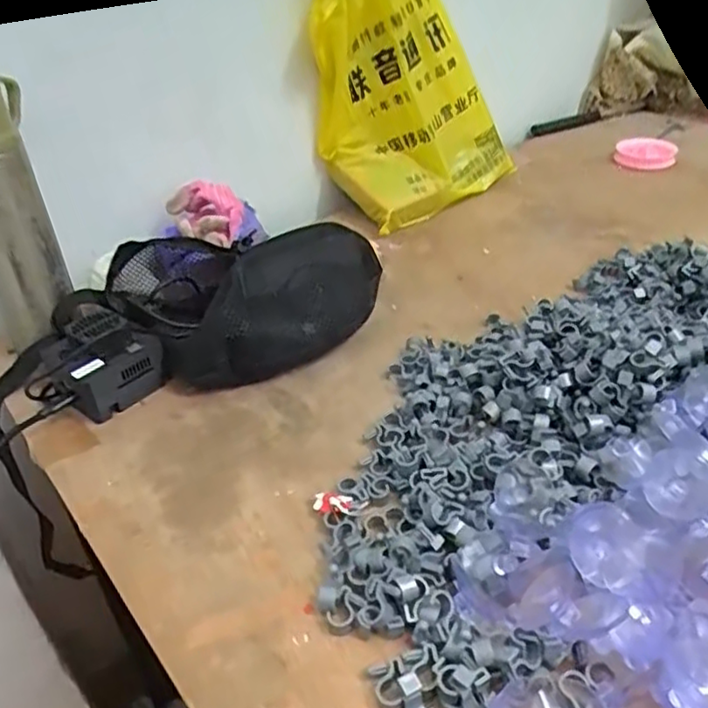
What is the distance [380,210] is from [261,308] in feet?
0.883

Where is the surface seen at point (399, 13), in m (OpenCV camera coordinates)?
(0.052, -0.395, 0.764)

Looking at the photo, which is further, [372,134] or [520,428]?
[372,134]

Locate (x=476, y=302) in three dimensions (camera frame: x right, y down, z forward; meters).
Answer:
(0.127, -0.053, 0.681)

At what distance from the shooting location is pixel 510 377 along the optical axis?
1.655ft

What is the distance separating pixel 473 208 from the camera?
0.843 meters

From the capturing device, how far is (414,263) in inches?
28.77

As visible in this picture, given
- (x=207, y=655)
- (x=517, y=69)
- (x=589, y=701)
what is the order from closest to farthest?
1. (x=589, y=701)
2. (x=207, y=655)
3. (x=517, y=69)

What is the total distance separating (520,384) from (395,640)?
22.3 centimetres

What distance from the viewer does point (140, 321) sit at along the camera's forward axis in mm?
578

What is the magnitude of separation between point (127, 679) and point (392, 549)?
83.4 centimetres

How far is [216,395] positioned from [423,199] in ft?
1.283

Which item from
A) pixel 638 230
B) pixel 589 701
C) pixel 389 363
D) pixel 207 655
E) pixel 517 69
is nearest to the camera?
pixel 589 701

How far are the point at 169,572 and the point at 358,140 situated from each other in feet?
1.990

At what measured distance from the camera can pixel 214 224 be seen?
0.682m

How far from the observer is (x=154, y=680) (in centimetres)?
104.5

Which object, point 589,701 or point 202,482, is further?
point 202,482

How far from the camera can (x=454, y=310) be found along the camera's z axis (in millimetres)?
669

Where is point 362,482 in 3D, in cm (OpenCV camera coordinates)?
(0.6, 9.0, 45.7)

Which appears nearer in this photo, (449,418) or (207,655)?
(207,655)

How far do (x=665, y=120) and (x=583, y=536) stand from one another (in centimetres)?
96.4

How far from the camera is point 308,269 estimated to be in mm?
629

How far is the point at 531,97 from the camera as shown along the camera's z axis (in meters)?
1.038
